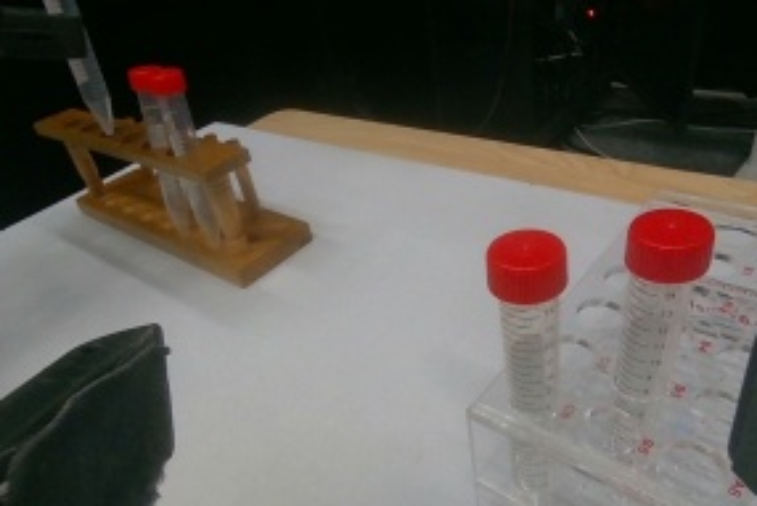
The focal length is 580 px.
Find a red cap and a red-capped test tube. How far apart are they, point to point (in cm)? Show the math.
Red cap: at (525, 255), depth ~ 14.8 cm
Red-capped test tube: at (670, 237), depth ~ 14.5 cm
Difference in the image plane ~ 3.6 cm
Depth difference = 14.8 - 14.5 = 0.3 cm
Total distance = sqrt(difference in the image plane**2 + depth difference**2) = sqrt(3.6**2 + 0.3**2) = 3.6 cm
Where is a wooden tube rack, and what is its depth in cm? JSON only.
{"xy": [260, 234], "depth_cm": 40.8}
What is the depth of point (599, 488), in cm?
16.6
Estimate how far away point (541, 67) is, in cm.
162.5
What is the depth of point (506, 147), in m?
0.535
